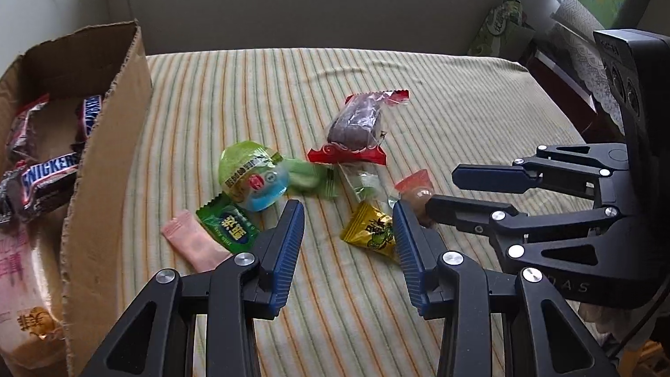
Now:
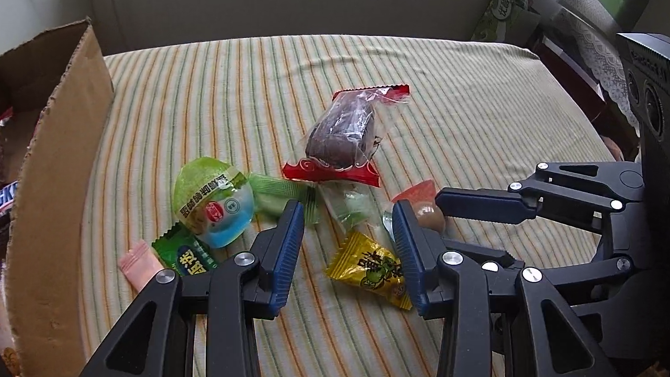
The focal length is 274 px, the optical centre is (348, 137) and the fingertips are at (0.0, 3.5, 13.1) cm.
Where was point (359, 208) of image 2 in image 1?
[371, 184]
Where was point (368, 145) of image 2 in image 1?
[378, 135]
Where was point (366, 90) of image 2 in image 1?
[374, 94]
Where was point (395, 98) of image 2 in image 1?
[397, 100]
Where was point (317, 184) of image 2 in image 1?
[337, 164]
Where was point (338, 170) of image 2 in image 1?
[354, 152]
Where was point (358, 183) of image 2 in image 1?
[370, 163]
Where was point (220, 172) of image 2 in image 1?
[259, 152]
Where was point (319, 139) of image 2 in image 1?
[339, 128]
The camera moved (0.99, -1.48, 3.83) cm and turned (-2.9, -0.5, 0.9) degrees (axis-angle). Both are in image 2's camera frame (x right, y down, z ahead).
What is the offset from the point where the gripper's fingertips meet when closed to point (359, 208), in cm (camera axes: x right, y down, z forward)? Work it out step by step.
Match in image 1: (371, 184)
Lens distortion: small
Without the rotation = (371, 184) rotated by (2.9, 0.5, -0.9) degrees = (374, 169)
Disparity in y = 169 - 208 = -39 px
Pixels from centre = 169 - 137 = 32 px
Depth = (focal length · move down - pixels from centre · move ahead) / disparity = (274 · (-1.48) - 32 · 3.83) / (-39) = (-405.52 - 122.56) / (-39) = -528.08 / (-39) = 13.5 cm
Right of the camera = (x - centre x) · depth / focal length = (359 - 348) · 13.5 / 274 = 0.5 cm
Down from the camera = (y - centre y) · depth / focal length = (208 - 137) · 13.5 / 274 = 3.5 cm
Offset = (right, down, depth) - fingertips = (0.5, 3.5, 13.5) - (0.0, 3.5, 13.1) = (0.5, 0.0, 0.4) cm
Between the fingers? yes
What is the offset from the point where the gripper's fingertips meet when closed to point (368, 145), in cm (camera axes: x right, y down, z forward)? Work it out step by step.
Match in image 1: (378, 135)
Lens distortion: small
Without the rotation = (378, 135) rotated by (2.9, 0.5, -0.9) degrees = (380, 121)
Disparity in y = 121 - 145 = -24 px
Pixels from centre = 121 - 137 = -16 px
Depth = (focal length · move down - pixels from centre · move ahead) / disparity = (274 · (-1.48) - (-16) · 3.83) / (-24) = (-405.52 - (-61.28)) / (-24) = -344.24 / (-24) = 14.3 cm
Right of the camera = (x - centre x) · depth / focal length = (368 - 348) · 14.3 / 274 = 1.0 cm
Down from the camera = (y - centre y) · depth / focal length = (145 - 137) · 14.3 / 274 = 0.4 cm
Offset = (right, down, depth) - fingertips = (1.0, 0.4, 14.3) - (0.0, 3.5, 13.1) = (1.0, -3.1, 1.2) cm
Between the fingers? no
